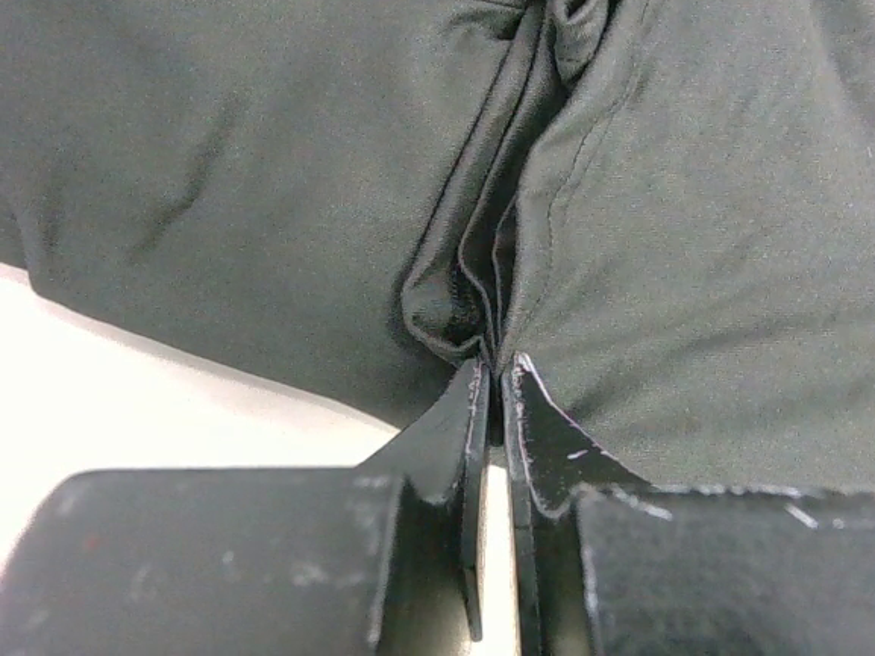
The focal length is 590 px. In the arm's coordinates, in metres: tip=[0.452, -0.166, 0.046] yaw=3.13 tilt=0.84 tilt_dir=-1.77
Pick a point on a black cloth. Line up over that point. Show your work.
Black cloth: pixel (338, 162)
Going straight down, the gripper lands at: (492, 365)
Error right in the image ≈ -0.039 m
Error up in the image ≈ 0.051 m
Image right, in the arm's axes = (cos(yaw), sin(yaw)) = (cos(3.13), sin(3.13)) = (-1.000, 0.012)
Image up, in the arm's axes = (-sin(yaw), cos(yaw)) = (-0.012, -1.000)
Move = error right · image right + error up · image up = -0.039 · (-1.000, 0.012) + 0.051 · (-0.012, -1.000) = (0.038, -0.051) m
Target = tip + move = (0.452, -0.166) + (0.038, -0.051) = (0.490, -0.217) m
Length of the move = √(0.038² + (-0.051)²) = 0.064 m
Lined up before moving (within 0.02 m)? 0.064 ≥ 0.02, so no
